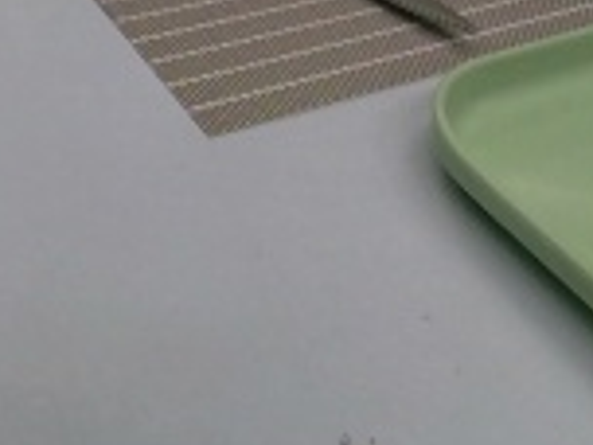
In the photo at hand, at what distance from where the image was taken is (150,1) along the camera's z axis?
271mm

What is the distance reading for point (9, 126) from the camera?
0.22 m

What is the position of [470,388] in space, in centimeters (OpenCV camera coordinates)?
(3.3, 3.2, 17.9)

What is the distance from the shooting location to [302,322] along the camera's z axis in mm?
185

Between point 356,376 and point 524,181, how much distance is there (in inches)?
2.93

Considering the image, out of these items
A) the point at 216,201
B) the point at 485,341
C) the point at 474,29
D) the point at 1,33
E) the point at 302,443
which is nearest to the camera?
the point at 302,443

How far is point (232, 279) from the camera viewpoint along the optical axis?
0.19 m

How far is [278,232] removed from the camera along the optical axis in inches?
7.99

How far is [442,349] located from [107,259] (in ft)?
0.24

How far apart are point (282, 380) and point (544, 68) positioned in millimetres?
131

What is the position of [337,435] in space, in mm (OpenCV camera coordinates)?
(7, 40, 167)

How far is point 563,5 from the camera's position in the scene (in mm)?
297

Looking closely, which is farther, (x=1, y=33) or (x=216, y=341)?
(x=1, y=33)

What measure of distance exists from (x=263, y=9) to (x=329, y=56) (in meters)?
0.03

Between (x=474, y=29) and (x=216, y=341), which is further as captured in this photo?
(x=474, y=29)

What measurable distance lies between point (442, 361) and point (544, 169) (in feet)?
0.22

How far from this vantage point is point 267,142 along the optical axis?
226 mm

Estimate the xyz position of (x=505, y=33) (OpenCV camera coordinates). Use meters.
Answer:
(0.065, -0.061, 0.279)

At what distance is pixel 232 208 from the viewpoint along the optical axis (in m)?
0.21

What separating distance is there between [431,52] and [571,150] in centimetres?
5.6

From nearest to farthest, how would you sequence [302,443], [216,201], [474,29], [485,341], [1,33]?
[302,443] → [485,341] → [216,201] → [1,33] → [474,29]

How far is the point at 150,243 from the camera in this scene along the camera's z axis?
0.639 ft

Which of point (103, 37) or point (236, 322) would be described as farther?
point (103, 37)
